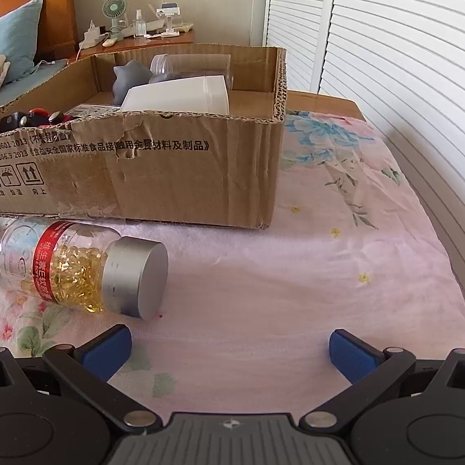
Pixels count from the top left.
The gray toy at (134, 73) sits two hundred fifty-nine millimetres from the camera.
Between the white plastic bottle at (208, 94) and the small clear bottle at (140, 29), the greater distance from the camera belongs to the small clear bottle.
